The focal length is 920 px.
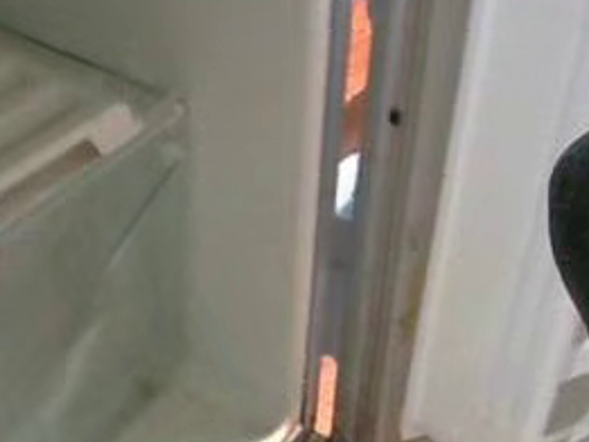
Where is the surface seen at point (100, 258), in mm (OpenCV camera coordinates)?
(-106, 20, 493)

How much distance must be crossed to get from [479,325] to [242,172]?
0.15 meters

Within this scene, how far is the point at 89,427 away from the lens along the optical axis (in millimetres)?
565

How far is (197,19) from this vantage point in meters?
0.45

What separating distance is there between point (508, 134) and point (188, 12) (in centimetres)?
16.7

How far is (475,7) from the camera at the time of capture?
15.44 inches

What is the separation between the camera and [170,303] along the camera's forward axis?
582 mm

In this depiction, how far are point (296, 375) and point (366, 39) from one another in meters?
0.24

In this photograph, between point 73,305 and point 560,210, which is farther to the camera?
point 73,305

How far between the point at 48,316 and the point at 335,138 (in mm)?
175

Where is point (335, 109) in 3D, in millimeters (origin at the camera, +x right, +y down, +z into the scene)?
(19, -56, 450)

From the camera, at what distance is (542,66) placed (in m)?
0.38

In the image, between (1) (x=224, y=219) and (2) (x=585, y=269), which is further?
(1) (x=224, y=219)

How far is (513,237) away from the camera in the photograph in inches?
17.23

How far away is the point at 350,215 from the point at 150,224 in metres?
0.12

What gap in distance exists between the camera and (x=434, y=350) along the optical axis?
524mm

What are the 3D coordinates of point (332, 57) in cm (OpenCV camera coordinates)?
(1.8, -7.9, 43.3)

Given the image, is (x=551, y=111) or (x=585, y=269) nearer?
(x=585, y=269)

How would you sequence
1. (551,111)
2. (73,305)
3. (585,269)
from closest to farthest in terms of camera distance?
(585,269) → (551,111) → (73,305)

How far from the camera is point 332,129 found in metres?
0.46

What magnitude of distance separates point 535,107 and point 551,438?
19.8cm

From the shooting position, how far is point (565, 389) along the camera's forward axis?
476 millimetres

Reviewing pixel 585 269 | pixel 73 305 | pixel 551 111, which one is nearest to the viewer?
pixel 585 269
